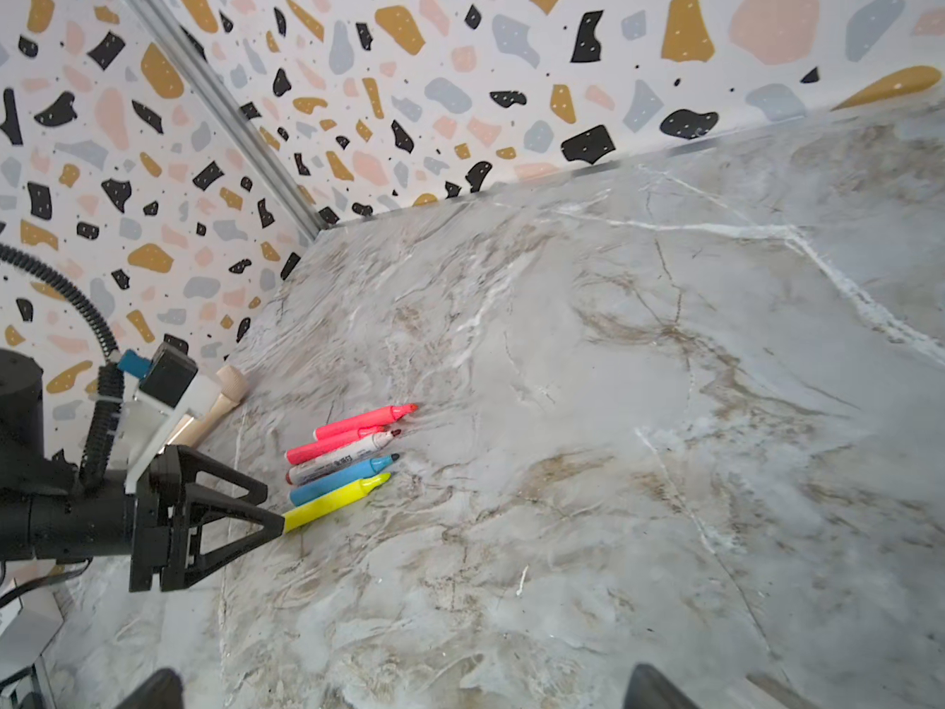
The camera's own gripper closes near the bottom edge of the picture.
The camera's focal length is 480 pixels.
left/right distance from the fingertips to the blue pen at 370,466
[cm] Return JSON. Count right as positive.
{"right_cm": -3.3}

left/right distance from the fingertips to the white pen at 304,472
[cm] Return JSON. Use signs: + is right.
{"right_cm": -10.0}

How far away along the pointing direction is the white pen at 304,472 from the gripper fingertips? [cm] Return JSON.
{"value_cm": 32.6}

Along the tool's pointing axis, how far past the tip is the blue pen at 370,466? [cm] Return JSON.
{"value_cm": 28.9}

